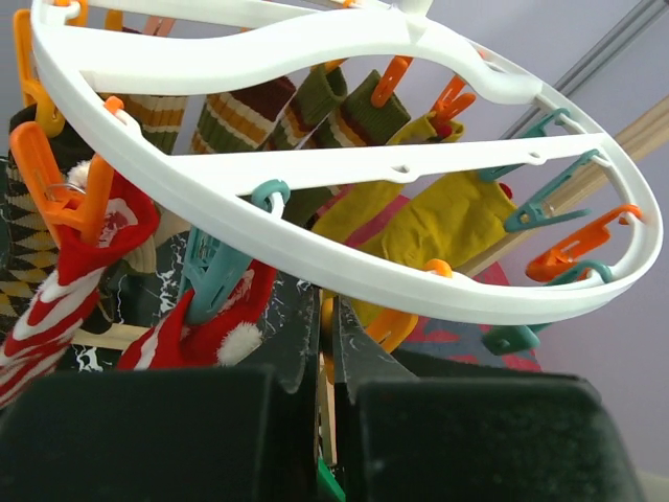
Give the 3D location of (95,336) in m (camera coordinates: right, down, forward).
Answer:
(-0.282, 0.096, 0.474)

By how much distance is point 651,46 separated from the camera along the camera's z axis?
2.219ft

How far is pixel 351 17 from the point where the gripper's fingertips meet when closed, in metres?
0.14

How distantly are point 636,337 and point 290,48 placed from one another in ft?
2.45

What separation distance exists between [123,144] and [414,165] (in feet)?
0.34

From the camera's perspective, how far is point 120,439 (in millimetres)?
31

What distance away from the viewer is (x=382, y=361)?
0.287ft

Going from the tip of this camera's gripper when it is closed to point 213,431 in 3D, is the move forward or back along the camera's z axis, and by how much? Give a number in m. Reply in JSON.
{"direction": "back", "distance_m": 0.112}

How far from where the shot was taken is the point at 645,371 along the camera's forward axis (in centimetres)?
65.2

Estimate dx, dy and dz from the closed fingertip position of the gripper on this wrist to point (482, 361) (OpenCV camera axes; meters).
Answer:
(0.210, 0.132, 0.428)

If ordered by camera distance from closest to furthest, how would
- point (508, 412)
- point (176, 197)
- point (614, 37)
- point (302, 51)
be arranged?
point (508, 412)
point (176, 197)
point (302, 51)
point (614, 37)

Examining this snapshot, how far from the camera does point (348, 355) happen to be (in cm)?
9.3

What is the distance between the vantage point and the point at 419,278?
11.1 cm

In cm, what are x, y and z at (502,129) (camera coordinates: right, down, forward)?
(34.5, -26.1, 84.2)

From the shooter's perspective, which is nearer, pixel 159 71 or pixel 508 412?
pixel 508 412

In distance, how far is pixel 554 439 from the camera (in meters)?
0.03

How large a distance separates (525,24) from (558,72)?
152mm

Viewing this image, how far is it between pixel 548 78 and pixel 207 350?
0.83 meters

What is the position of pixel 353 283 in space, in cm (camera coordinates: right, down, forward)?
(0.5, 0.8, 11.0)

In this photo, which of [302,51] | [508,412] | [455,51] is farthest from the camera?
[455,51]

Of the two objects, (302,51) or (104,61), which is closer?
(104,61)

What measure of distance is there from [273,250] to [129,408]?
0.246 feet

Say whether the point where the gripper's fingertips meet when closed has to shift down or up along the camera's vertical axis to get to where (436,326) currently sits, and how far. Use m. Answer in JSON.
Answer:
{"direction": "down", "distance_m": 0.088}

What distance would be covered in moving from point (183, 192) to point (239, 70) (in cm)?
8.2

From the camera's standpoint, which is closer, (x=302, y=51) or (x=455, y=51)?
(x=302, y=51)

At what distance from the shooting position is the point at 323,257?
0.11m

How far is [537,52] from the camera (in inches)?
27.80
